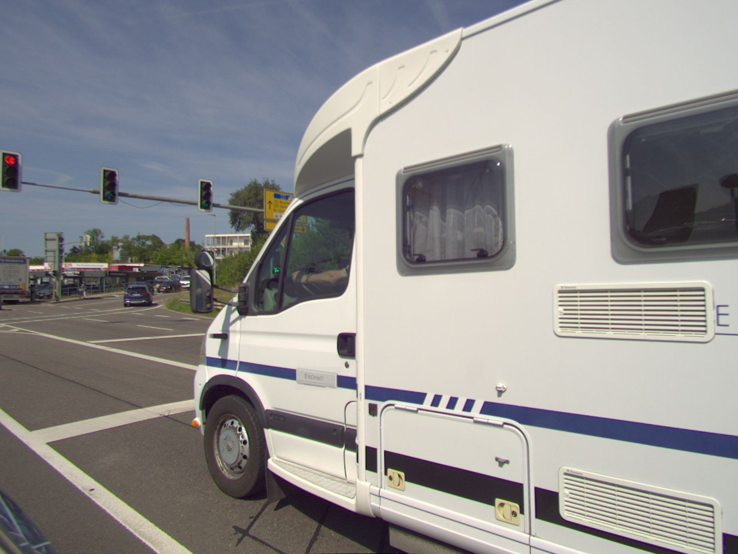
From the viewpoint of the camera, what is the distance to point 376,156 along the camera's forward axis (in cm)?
259

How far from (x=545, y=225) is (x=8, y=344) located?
48.1 ft

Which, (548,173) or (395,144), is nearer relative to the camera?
(548,173)

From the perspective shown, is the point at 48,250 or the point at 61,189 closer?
the point at 61,189

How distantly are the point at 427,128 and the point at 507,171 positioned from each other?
0.38 metres

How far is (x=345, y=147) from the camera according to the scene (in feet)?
7.16

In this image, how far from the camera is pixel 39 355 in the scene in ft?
32.4

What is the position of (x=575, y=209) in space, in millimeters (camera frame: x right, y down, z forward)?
(755, -239, 1673)

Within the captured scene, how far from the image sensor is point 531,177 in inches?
68.9

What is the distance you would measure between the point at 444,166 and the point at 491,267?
1.61ft

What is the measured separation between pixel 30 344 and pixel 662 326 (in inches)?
569

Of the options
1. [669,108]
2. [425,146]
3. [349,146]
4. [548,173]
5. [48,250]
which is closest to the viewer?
[669,108]

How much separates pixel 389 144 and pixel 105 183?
1876cm

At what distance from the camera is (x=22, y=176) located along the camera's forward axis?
1625 cm

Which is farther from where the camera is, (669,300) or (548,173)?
(548,173)

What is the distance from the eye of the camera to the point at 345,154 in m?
2.24

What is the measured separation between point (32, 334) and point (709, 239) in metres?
18.2

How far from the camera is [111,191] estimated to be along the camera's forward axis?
17704 millimetres

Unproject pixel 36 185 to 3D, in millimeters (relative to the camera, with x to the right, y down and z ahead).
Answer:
(-12002, -3222, 16611)

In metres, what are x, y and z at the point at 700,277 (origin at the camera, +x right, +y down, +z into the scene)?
(1.03, 0.00, 1.42)

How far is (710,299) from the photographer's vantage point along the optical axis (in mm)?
1421

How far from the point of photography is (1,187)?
51.7 ft

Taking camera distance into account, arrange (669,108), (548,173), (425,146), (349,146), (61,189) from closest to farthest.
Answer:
(669,108), (548,173), (425,146), (349,146), (61,189)
